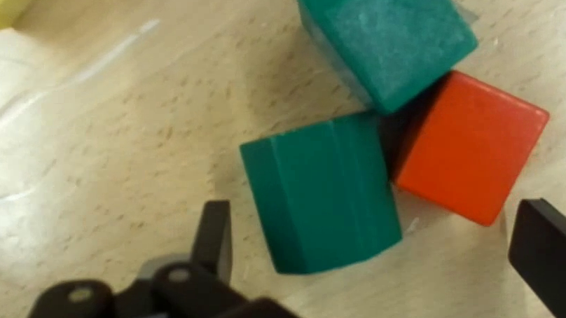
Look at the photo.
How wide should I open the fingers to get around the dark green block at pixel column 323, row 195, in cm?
4.1 centimetres.
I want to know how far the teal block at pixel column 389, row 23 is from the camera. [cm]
13.3 centimetres.
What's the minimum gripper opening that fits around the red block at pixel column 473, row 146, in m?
0.032 metres.
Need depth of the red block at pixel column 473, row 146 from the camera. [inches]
5.8 inches.
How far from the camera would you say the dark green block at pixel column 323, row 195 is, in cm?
14.9 centimetres.
